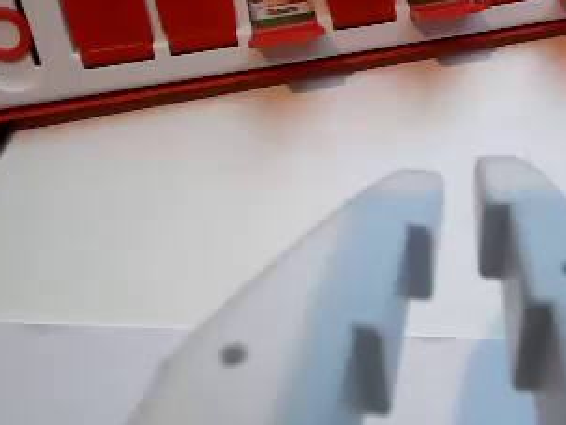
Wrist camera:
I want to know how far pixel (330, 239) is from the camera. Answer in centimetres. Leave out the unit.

8.8

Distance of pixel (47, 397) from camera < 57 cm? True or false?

true

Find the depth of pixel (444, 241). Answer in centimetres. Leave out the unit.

23.6

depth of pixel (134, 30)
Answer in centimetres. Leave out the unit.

24.7

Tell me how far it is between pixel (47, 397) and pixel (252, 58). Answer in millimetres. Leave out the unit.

134

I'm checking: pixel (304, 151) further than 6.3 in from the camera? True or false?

true

